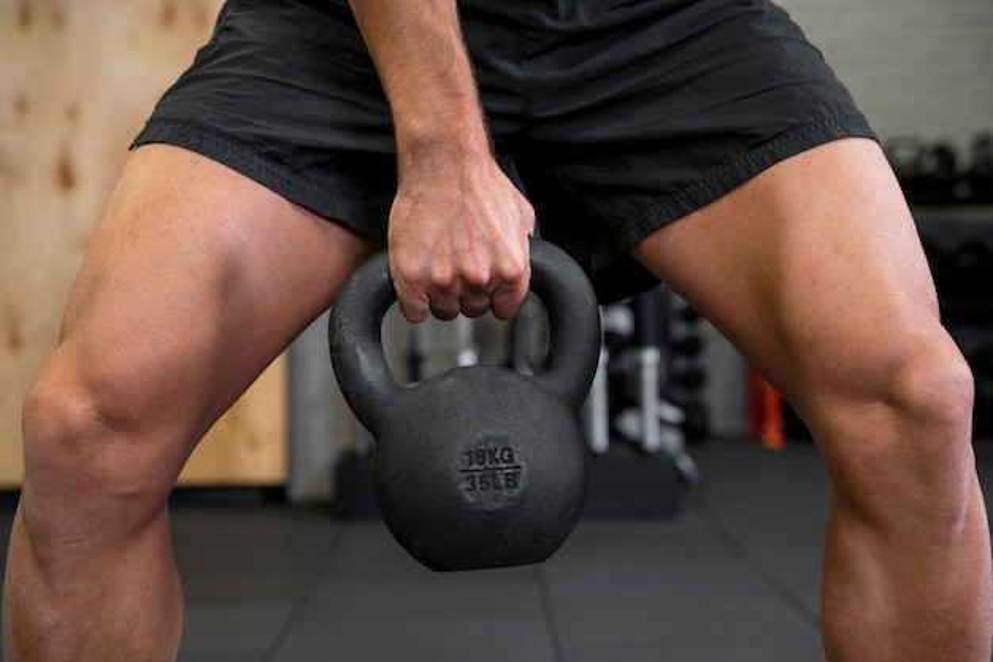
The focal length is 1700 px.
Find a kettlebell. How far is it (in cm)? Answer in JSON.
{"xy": [475, 427], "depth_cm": 116.9}
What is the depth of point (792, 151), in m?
1.327
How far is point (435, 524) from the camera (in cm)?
117.1
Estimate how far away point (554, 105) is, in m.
1.388
